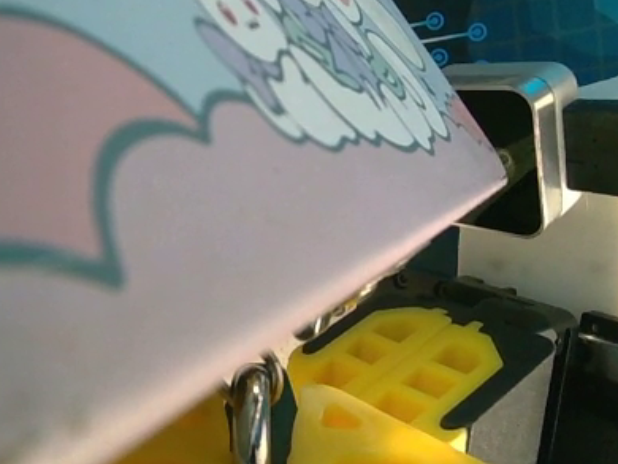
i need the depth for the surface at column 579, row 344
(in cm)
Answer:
About 17.0 cm.
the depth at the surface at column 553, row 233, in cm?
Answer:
About 17.4 cm.
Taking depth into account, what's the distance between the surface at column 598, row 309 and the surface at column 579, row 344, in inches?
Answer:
About 0.5 in.
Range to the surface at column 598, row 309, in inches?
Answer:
About 6.9 in.
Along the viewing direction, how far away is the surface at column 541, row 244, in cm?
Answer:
About 17.7 cm.
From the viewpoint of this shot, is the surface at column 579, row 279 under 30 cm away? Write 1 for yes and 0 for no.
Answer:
1
